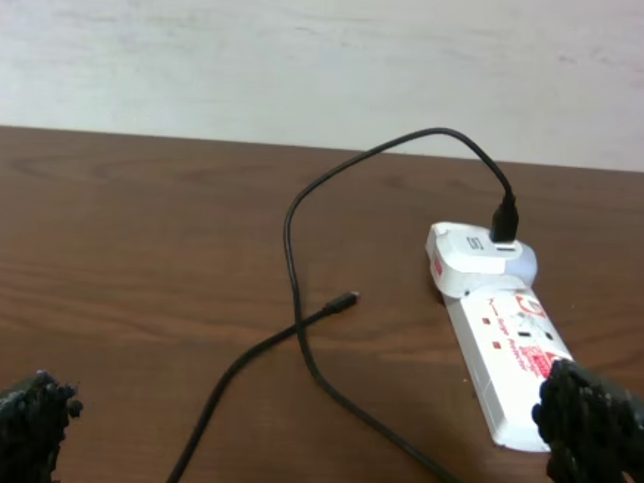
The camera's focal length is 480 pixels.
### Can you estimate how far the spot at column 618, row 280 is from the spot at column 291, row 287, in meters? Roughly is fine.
0.30

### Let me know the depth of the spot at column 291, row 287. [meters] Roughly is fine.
0.39

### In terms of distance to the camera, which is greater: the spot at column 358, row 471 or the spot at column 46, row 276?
spot at column 46, row 276

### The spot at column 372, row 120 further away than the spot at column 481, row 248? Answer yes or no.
Yes.

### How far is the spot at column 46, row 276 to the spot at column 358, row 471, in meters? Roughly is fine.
0.28

